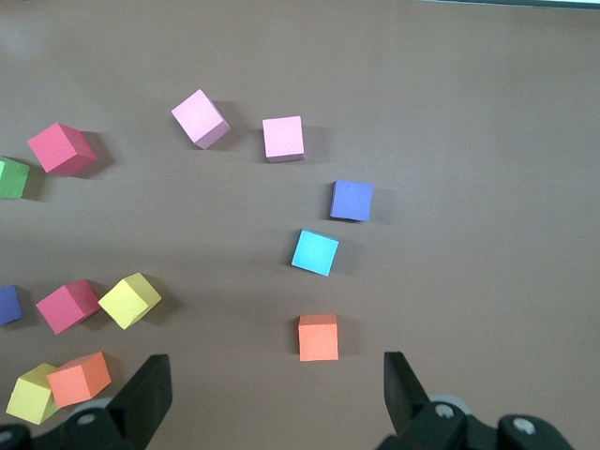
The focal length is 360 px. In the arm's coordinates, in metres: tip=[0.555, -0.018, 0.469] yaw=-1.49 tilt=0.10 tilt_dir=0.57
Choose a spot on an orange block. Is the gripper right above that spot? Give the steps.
Orange block: at (318, 336)
Going straight down, the gripper lands at: (305, 255)
Offset right in the image ≈ 0.019 m
Offset up in the image ≈ -0.129 m
Image right, in the arm's axes = (cos(yaw), sin(yaw)) = (cos(-1.49), sin(-1.49)) = (0.081, -0.997)
Image up, in the arm's axes = (-sin(yaw), cos(yaw)) = (0.997, 0.081)
Move = offset right × image right + offset up × image up = 0.019 × (0.081, -0.997) + (-0.129) × (0.997, 0.081) = (-0.127, -0.029) m
Goal = tip + move = (0.555, -0.018) + (-0.127, -0.029) = (0.428, -0.047) m
Distance to move = √((-0.127)² + (-0.029)²) = 0.130 m
Lined up (within 0.02 m)? 0.130 ≥ 0.02, so no
